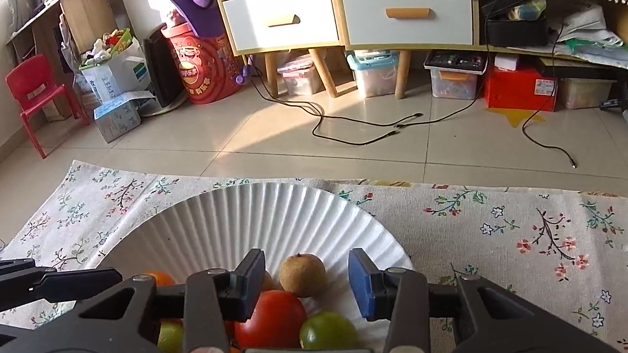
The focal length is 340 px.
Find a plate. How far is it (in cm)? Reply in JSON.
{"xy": [262, 218], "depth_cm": 21.7}
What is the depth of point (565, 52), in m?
0.66
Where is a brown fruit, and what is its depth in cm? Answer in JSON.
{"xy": [302, 274], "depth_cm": 16.7}
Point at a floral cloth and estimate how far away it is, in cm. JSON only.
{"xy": [536, 241], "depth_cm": 18.3}
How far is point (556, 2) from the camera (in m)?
0.63
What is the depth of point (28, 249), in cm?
29.1
